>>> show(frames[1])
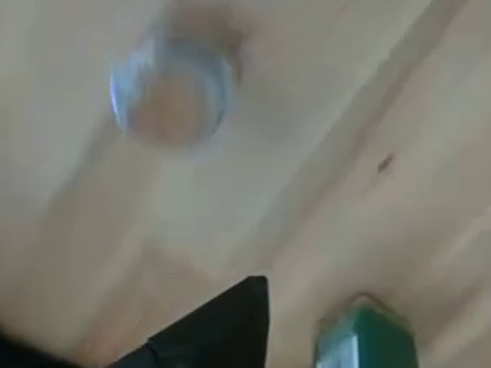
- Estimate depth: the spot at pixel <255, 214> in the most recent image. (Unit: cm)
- about 27.6 centimeters
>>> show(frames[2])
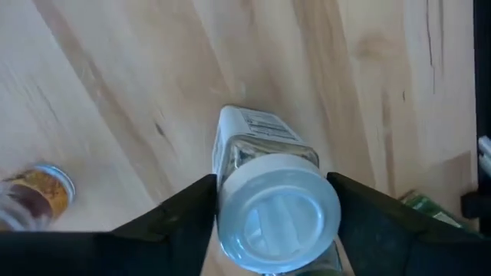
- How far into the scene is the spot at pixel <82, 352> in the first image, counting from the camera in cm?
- about 35.0 centimeters
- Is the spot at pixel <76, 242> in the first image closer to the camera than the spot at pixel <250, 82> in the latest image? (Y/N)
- N
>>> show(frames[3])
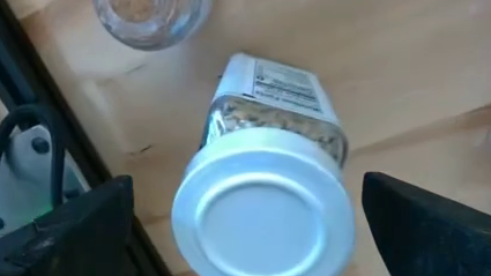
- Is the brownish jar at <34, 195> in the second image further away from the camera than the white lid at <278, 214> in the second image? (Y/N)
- Y
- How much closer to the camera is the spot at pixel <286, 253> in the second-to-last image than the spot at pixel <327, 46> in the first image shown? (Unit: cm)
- 13.7 centimeters
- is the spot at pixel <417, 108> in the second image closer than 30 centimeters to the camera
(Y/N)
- Y
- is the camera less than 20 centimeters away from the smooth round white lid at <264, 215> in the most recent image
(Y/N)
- Y
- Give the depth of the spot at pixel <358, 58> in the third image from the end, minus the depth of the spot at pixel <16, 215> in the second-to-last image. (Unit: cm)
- 8.1 centimeters
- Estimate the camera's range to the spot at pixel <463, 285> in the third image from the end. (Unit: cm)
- about 27.8 centimeters
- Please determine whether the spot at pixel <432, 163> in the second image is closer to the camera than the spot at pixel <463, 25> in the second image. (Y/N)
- N
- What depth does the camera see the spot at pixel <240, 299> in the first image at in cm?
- about 9.0 centimeters
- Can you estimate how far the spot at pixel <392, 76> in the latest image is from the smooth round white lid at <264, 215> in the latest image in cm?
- about 13.0 centimeters
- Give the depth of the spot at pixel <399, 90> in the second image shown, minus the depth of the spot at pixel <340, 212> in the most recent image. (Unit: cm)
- 11.8 centimeters
